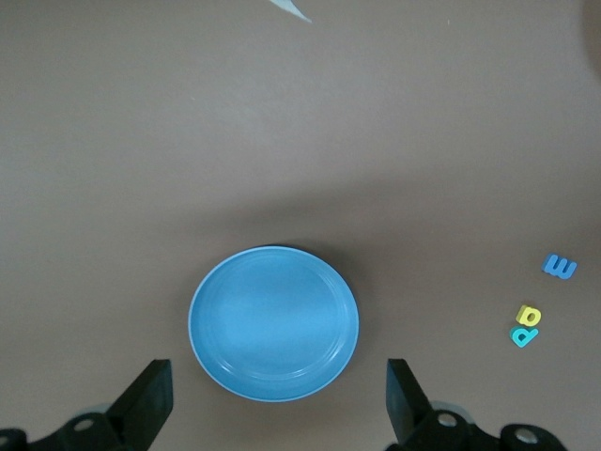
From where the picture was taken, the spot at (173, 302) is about 436 mm away.
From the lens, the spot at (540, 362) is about 475 mm away.
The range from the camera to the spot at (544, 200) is 430 mm.
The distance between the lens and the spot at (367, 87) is 395 mm.
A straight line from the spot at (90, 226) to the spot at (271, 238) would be 207 mm long.
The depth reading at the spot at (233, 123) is 397 mm.
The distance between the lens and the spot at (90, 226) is 413 mm.
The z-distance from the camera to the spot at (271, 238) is 426 mm.
